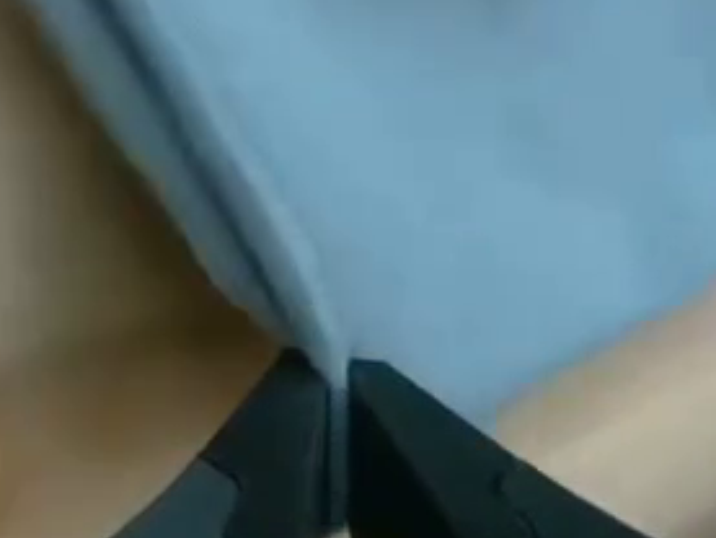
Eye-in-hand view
Q: How far back from the surface at x=461, y=441 is the surface at x=603, y=278 along the optical axis, in millimetres? Return JSON.
A: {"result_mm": 146}
Q: Based on this photo, what's the distance between the surface at x=60, y=290 and the surface at x=120, y=6, in millimetres? Return JSON.
A: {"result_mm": 50}
Q: distance from camera to the surface at x=60, y=290, in millimetres? Return JSON.
A: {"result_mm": 138}
Q: What's the camera depth reading for the surface at x=120, y=6, in millimetres? Return JSON.
A: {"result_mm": 140}
Q: Of the surface at x=355, y=373 and the surface at x=688, y=363, which has the smaller depth? Return JSON.
A: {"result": "surface at x=355, y=373"}
Q: I need the actual distance from the surface at x=603, y=278 to the surface at x=355, y=373, not the on-screen one. In millimetres, please. Return JSON.
A: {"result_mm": 143}
